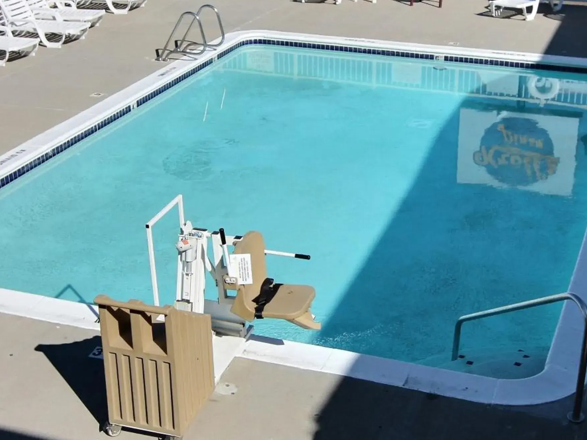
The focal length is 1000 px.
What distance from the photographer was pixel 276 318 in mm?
6668

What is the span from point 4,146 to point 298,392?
18.5 ft

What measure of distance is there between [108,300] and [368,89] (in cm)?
849

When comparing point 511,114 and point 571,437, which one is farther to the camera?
point 511,114

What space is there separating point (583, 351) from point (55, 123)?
290 inches

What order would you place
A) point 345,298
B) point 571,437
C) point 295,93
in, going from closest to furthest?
point 571,437, point 345,298, point 295,93

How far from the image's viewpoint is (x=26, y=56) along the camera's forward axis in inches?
543

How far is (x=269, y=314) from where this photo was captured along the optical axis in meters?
6.51

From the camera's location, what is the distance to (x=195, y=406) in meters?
5.89

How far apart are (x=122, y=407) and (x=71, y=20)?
10115 mm

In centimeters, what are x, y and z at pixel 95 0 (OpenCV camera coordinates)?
(-323, -359, 1630)

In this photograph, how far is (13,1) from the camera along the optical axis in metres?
14.1

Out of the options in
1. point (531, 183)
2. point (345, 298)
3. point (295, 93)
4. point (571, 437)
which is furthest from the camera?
point (295, 93)

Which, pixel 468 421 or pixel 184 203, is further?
pixel 184 203

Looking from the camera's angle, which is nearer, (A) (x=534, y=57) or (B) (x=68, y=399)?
(B) (x=68, y=399)

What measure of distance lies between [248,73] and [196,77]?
0.82 metres

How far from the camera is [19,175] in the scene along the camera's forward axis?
33.4 ft

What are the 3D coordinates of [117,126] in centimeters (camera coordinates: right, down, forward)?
(-208, -111, 1184)

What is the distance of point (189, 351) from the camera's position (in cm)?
562

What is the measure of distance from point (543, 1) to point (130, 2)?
22.4 ft

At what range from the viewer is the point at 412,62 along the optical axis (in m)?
14.1

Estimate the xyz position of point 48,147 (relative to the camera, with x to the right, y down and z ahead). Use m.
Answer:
(-2.59, -0.77, 10.62)

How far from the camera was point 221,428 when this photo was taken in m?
5.91
